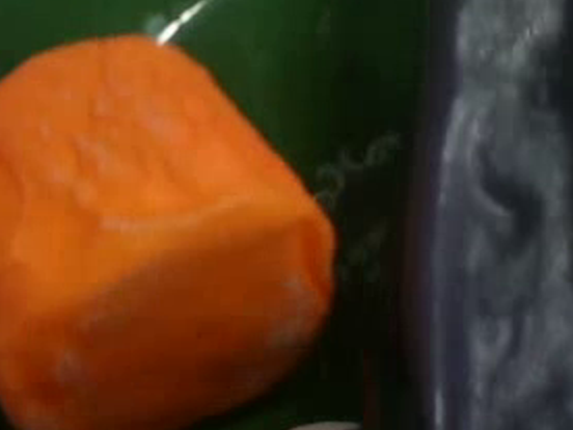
Please report the distance between the lens and the spot at (192, 140).
a) 14 centimeters
b) 10 centimeters
c) 27 centimeters
d) 19 centimeters
d)
From this vantage point, how far off is the spot at (345, 71)?
a) 26 centimeters
b) 57 centimeters
a)
Tell me which of the spot at (324, 204) and the spot at (13, 318) sits nearer to the lens.
a) the spot at (13, 318)
b) the spot at (324, 204)
a)
depth of the orange carrot-coloured chunk near (129, 235)
a) 10 centimeters
b) 3 centimeters
c) 6 centimeters
d) 18 centimeters
d)
